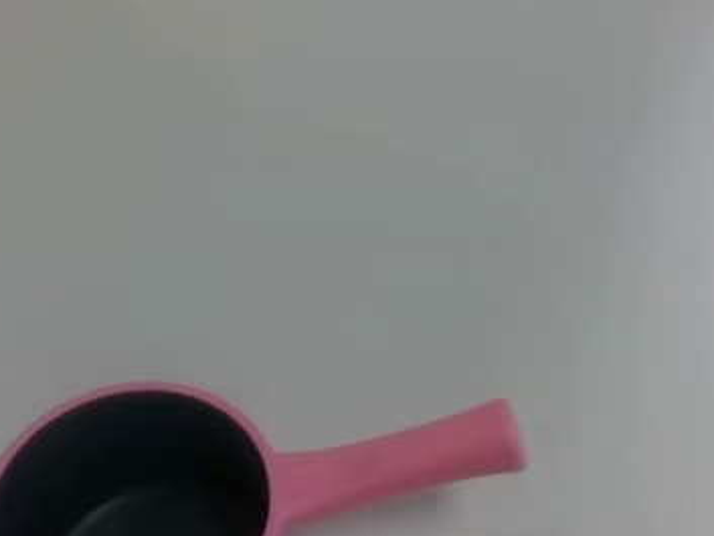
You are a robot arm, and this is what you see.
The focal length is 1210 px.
How far does the spot at (350,496) sit from the spot at (45,520) (centimeters)? Roughly 9.9 cm
Distance between the spot at (357,162) and the spot at (589,306) please
(in centimeters) Roughly 11.8 cm
Please compute the straight-line distance between the spot at (553,340) and the spot at (615,138). (in centimeters) Roughly 11.2 cm
Which has more distance from the camera: the spot at (357,162) or the spot at (45,520)? The spot at (357,162)
